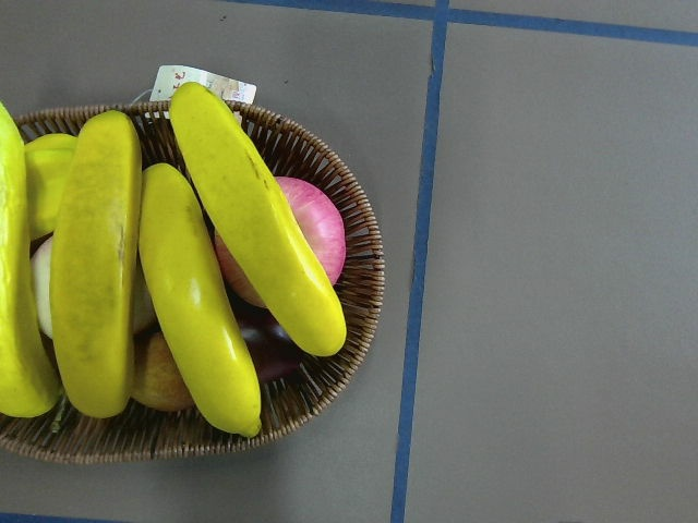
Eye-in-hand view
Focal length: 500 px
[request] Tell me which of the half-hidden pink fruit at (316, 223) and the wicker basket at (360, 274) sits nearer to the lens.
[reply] The half-hidden pink fruit.
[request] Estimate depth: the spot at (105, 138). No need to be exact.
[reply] 28cm.
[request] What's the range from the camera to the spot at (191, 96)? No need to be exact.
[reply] 28cm.
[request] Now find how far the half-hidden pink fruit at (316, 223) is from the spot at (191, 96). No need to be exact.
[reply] 10cm.
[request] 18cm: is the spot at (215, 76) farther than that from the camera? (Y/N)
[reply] Y.
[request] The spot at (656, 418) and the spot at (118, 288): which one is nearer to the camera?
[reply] The spot at (118, 288).
